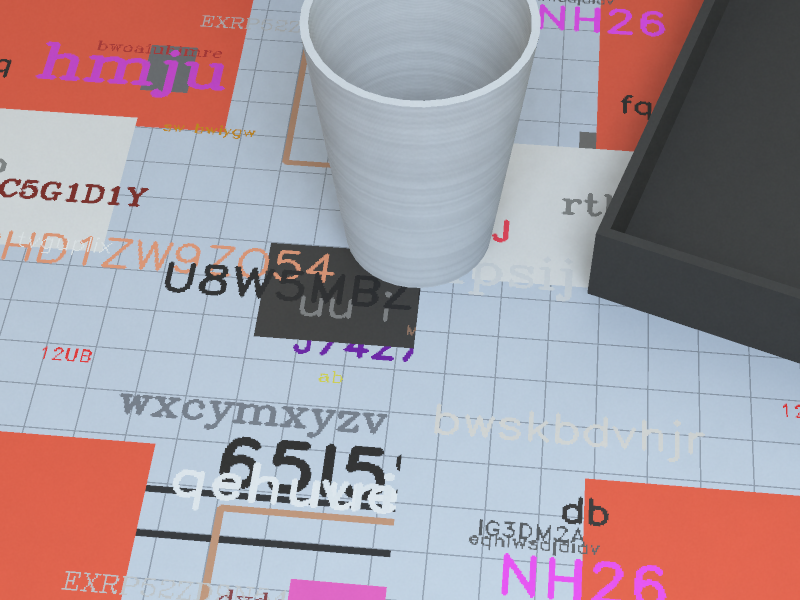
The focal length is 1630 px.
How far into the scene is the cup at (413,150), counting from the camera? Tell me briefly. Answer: The cup at (413,150) sits 0.561 metres from the camera.
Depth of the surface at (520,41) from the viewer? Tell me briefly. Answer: The surface at (520,41) is at a depth of 0.584 metres.
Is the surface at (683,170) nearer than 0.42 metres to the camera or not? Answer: No
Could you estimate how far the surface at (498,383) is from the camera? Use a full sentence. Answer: As far as I can tell, the surface at (498,383) is 0.612 metres from the camera.
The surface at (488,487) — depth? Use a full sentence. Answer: The surface at (488,487) lies at roughly 0.585 metres from the camera.
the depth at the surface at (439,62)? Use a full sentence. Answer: The distance between the lens and the surface at (439,62) is 0.626 metres.
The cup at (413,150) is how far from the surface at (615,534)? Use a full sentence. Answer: The direct distance between the surface at (615,534) and the cup at (413,150) works out to 0.152 metres.
